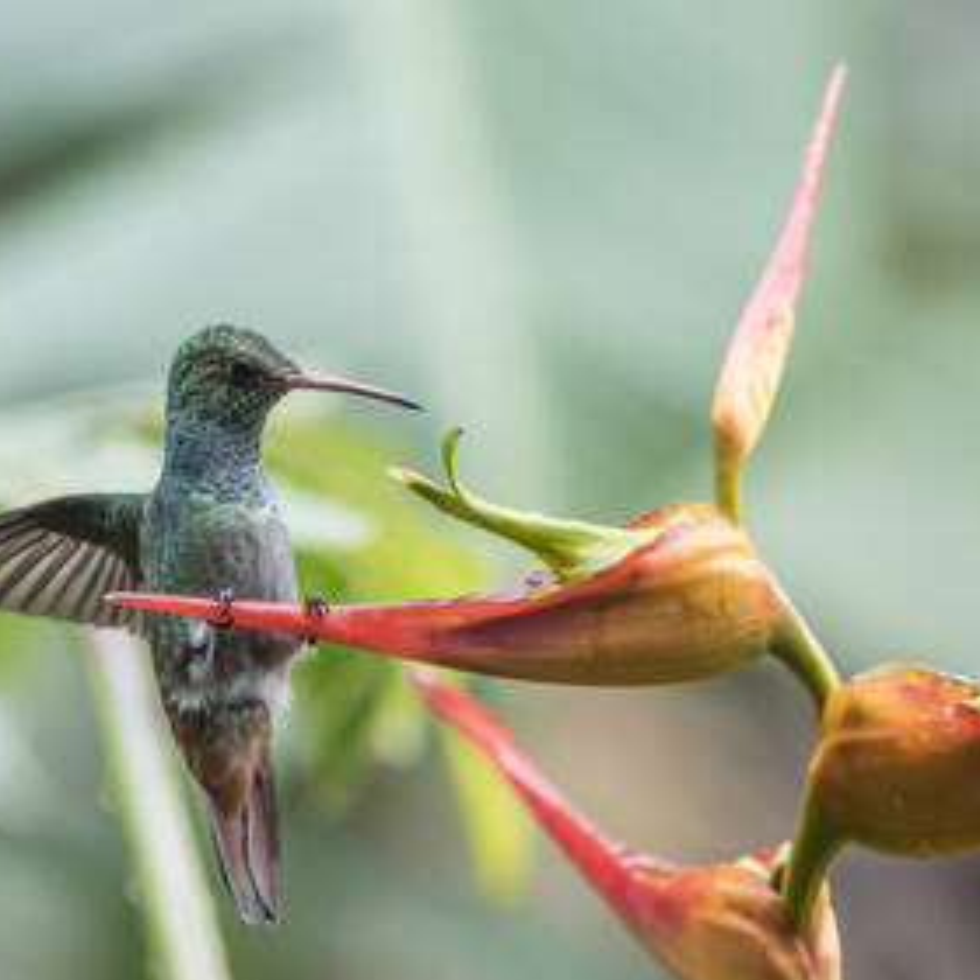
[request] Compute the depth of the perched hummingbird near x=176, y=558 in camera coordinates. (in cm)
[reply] Roughly 49.9cm from the viewpoint.
